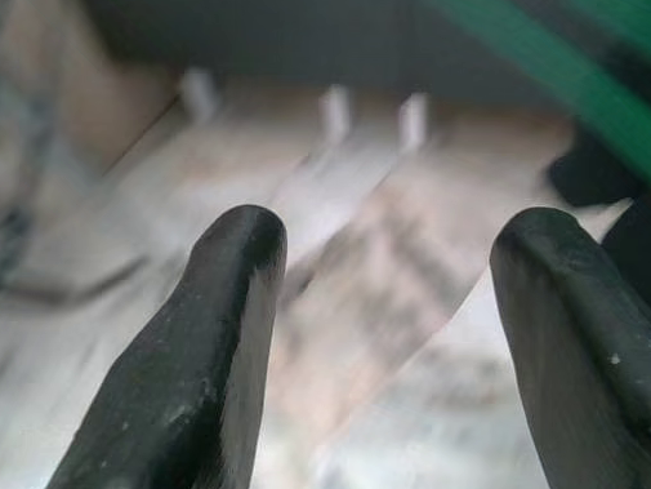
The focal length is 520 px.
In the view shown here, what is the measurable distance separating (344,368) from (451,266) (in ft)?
0.938

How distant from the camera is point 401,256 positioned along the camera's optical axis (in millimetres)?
1027

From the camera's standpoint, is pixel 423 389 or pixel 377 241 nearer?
pixel 423 389

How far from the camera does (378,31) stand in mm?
922

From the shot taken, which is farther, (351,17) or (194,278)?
(351,17)

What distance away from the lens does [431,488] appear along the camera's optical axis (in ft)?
2.493

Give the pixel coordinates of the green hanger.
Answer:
[571, 66]

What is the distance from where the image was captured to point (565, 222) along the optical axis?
0.091 metres

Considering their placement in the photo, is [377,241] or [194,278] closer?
[194,278]

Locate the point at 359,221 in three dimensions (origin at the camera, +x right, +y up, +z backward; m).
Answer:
(0.073, 0.049, -1.103)

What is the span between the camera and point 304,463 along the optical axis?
0.810 m

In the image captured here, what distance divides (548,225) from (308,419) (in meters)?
0.815

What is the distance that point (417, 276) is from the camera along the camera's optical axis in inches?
39.06

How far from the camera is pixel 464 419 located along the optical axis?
0.813 meters

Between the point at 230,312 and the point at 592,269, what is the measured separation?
0.052 m

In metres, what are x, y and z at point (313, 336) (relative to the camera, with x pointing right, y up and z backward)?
(-0.019, -0.164, -0.945)

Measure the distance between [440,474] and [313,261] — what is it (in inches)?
18.03

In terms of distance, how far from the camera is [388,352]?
0.902m
